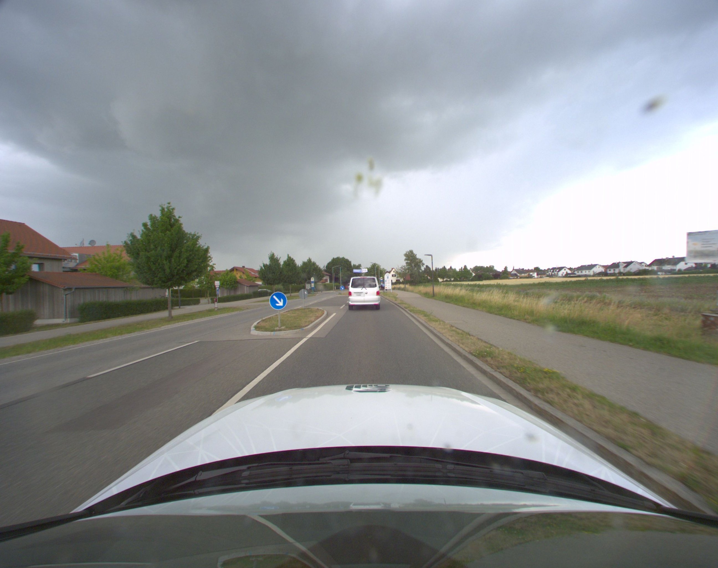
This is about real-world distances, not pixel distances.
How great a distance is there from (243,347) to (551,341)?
7599mm

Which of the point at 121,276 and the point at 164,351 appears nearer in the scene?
the point at 164,351

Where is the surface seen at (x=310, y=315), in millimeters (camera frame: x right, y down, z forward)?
(-2597, 1570, 13050)

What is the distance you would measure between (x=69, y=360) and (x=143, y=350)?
1.42m

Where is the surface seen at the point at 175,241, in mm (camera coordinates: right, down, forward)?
(-12203, -2619, 17364)

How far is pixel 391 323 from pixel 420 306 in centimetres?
699

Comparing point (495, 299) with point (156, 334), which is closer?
point (156, 334)

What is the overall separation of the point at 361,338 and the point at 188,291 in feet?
228

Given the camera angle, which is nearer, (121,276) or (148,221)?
(148,221)

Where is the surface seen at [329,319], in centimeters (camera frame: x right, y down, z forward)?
(-153, 160, 1180)

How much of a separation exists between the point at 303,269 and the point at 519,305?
45411mm

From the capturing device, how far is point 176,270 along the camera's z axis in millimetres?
16669

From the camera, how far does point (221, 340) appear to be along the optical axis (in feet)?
25.8

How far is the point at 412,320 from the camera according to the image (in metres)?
11.0

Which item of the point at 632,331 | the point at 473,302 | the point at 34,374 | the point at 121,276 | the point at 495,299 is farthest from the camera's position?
the point at 121,276

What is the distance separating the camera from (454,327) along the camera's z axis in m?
8.59

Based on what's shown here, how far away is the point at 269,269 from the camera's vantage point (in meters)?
36.0

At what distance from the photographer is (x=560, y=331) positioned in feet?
25.8

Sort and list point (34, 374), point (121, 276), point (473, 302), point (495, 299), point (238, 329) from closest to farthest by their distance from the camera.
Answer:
point (34, 374) < point (238, 329) < point (495, 299) < point (473, 302) < point (121, 276)

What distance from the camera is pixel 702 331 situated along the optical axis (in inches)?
233

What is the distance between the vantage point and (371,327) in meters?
9.46

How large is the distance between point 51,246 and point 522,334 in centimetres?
4674

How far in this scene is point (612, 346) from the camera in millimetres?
5897
